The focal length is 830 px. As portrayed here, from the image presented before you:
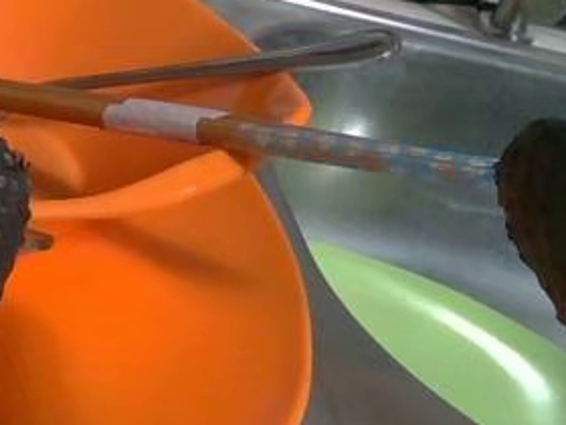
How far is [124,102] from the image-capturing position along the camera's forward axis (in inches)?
8.16

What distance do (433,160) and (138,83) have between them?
0.12 metres

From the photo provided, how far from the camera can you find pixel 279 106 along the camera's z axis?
0.786 ft

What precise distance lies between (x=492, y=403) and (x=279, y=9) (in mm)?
268

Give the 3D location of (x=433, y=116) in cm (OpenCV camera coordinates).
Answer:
(10.3, -6.7, 57.5)

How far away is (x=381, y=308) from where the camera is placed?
56.2cm

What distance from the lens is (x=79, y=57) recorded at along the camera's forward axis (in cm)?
29.7

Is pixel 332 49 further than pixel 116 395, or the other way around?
pixel 332 49

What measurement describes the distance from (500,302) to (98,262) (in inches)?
17.85

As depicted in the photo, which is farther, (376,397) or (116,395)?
(376,397)

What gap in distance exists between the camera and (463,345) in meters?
0.55

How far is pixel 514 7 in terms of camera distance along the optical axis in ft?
1.88

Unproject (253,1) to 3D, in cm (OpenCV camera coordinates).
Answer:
(-1.8, -13.2, 50.2)

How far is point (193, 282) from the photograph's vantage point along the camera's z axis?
0.805 feet

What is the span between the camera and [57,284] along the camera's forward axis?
231 millimetres

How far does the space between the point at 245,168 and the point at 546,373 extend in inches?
15.39

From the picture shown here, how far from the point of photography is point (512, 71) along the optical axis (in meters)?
0.57

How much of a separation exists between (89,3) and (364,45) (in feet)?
0.38

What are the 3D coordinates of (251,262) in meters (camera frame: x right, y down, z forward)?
(-0.010, 0.015, 0.255)

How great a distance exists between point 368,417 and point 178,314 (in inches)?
2.39
